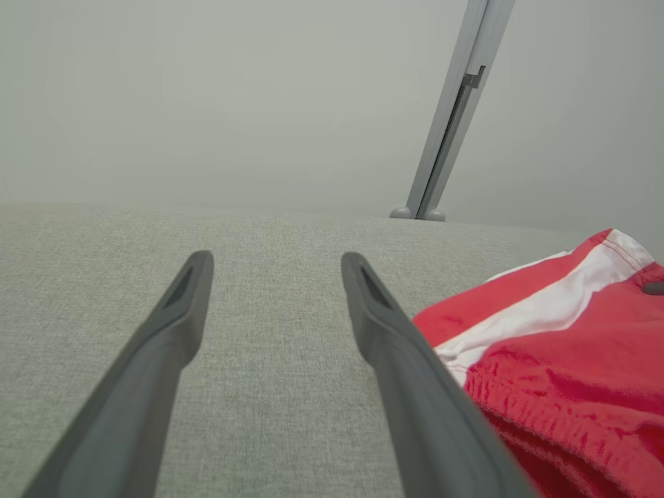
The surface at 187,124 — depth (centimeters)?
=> about 54.0 centimeters
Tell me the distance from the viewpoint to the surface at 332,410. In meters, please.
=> about 0.171 meters
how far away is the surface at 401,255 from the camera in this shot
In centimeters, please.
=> about 30.8 centimeters
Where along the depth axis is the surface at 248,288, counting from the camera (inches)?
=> about 9.3 inches
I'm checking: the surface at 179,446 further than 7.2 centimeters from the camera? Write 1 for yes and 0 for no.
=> 1
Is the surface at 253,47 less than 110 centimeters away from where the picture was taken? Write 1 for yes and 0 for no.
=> 1
